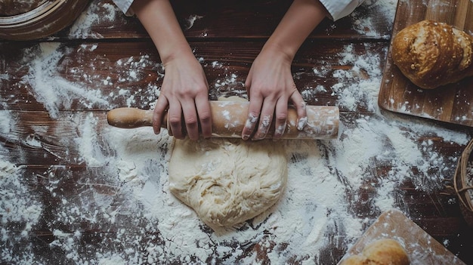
- estimated depth of the rolling pin: 1.031 m
- estimated depth of the ball of dough near x=227, y=177: 1.048 m
- the ball of dough near x=227, y=177 span across: 0.211 m
